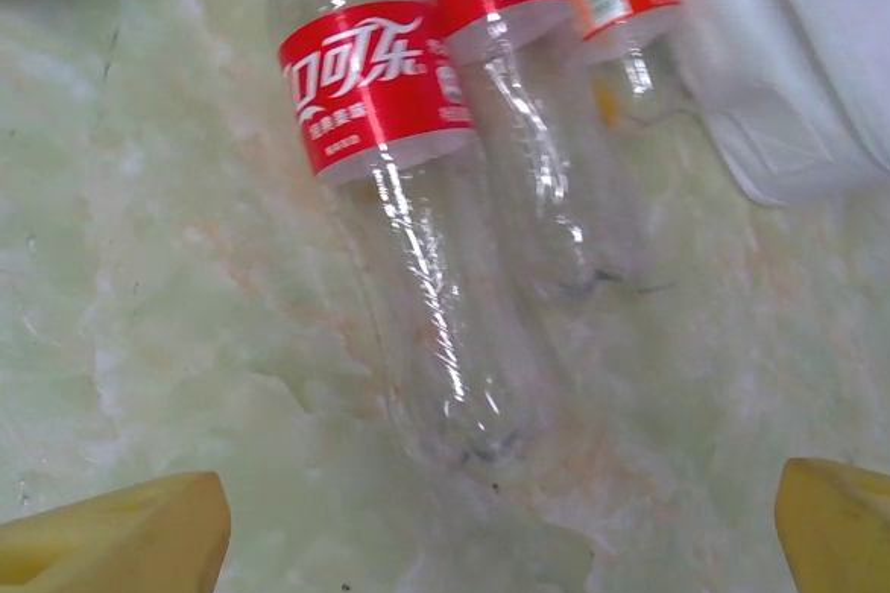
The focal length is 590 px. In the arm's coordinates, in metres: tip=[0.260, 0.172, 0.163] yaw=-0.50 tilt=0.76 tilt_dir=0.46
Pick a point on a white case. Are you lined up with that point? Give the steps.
White case: at (822, 41)
Spot straight below the gripper: (310, 422)
Error right in the picture ≈ 0.206 m
Error up in the picture ≈ 0.161 m
Picture right, in the arm's axes = (cos(yaw), sin(yaw)) = (cos(-0.50), sin(-0.50)) = (0.878, -0.479)
Picture up, in the arm's axes = (-sin(yaw), cos(yaw)) = (0.479, 0.878)
Move = error right × picture right + error up × picture up = 0.206 × (0.878, -0.479) + 0.161 × (0.479, 0.878) = (0.258, 0.043) m
Target = tip + move = (0.260, 0.172) + (0.258, 0.043) = (0.518, 0.215) m
Length of the move = √(0.258² + 0.043²) = 0.262 m
Lined up (within 0.02 m)? 0.262 ≥ 0.02, so no
